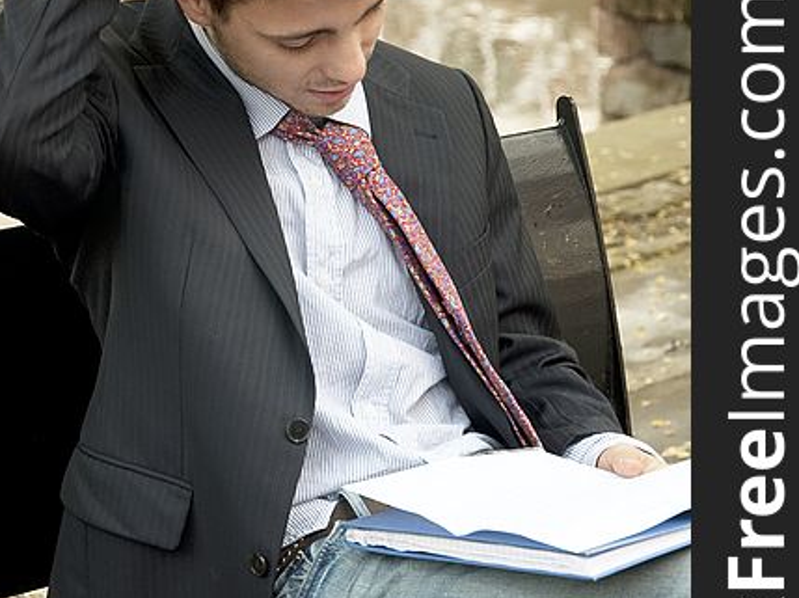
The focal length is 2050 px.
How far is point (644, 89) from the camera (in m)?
7.262
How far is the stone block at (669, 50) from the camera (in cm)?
721.9
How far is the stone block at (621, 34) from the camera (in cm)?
735.7
